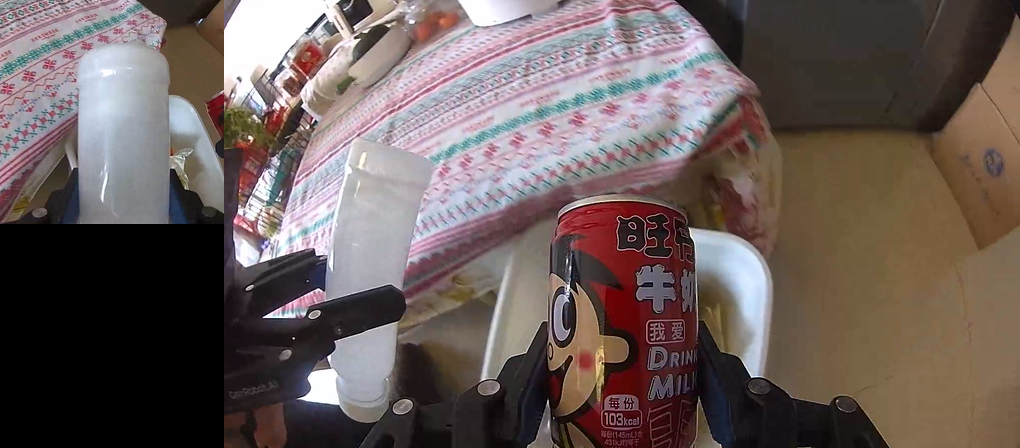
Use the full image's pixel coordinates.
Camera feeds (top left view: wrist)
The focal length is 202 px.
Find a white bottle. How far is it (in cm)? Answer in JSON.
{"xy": [124, 163], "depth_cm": 9.3}
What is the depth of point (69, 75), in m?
0.223
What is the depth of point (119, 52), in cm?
10.0
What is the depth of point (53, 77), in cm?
21.7
